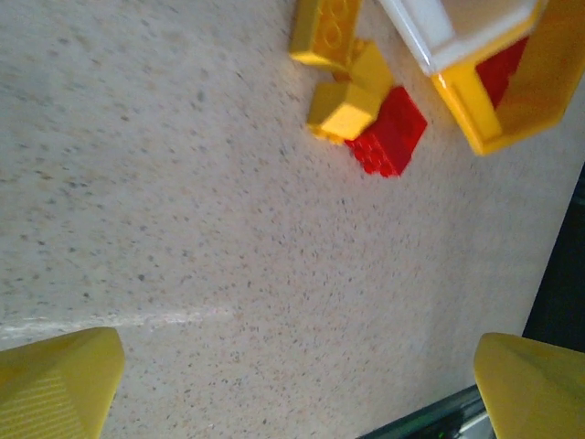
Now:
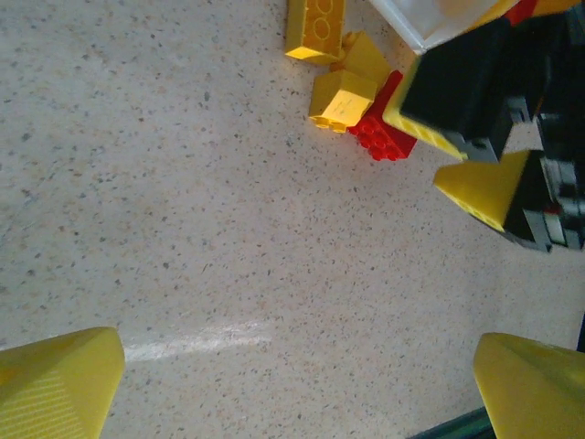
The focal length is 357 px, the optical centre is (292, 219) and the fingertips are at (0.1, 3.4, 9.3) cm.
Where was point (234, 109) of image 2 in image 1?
[229, 112]
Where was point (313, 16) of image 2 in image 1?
[325, 19]
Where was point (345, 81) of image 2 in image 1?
[350, 95]
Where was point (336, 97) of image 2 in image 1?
[338, 109]
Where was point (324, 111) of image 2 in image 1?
[324, 121]
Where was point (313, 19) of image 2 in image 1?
[324, 24]
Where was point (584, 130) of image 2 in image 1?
out of view
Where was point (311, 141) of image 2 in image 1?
[306, 150]
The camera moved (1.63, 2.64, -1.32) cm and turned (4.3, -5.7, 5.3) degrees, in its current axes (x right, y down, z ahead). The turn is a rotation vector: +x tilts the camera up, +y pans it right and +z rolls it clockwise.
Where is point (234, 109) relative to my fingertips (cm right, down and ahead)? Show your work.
Match in image 1: (229, 112)
Lens distortion: small
Without the rotation = (229, 112) rotated by (-4.3, 5.7, -5.3) degrees = (258, 146)
Disparity in y = 146 - 109 = 37 px
Pixels from centre = 146 - 219 = -73 px
Depth = (focal length × move down - pixels from centre × move ahead) / disparity = (357 × 2.64 - (-73) × (-1.32)) / 37 = (942.48 - 96.36) / 37 = 846.12 / 37 = 22.9 cm
Right of the camera = (x - centre x) × depth / focal length = (234 - 292) × 22.9 / 357 = -3.7 cm
Down from the camera = (y - centre y) × depth / focal length = (109 - 219) × 22.9 / 357 = -7.1 cm
Offset = (right, down, depth) - fingertips = (-3.7, -7.1, 22.9) - (0.1, 3.4, 9.3) = (-3.8, -10.5, 13.6) cm
Would the fingertips close on that exact spot? no
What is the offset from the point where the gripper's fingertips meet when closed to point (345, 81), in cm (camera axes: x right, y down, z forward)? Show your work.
Match in image 1: (350, 95)
Lens distortion: small
Without the rotation = (350, 95) rotated by (-4.3, 5.7, -5.3) degrees = (375, 116)
Disparity in y = 116 - 81 = 35 px
Pixels from centre = 116 - 219 = -103 px
Depth = (focal length × move down - pixels from centre × move ahead) / disparity = (357 × 2.64 - (-103) × (-1.32)) / 35 = (942.48 - 135.96) / 35 = 806.52 / 35 = 23.0 cm
Right of the camera = (x - centre x) × depth / focal length = (345 - 292) × 23.0 / 357 = 3.4 cm
Down from the camera = (y - centre y) × depth / focal length = (81 - 219) × 23.0 / 357 = -8.9 cm
Offset = (right, down, depth) - fingertips = (3.4, -8.9, 23.0) - (0.1, 3.4, 9.3) = (3.3, -12.3, 13.7) cm
Would the fingertips close on that exact spot? no
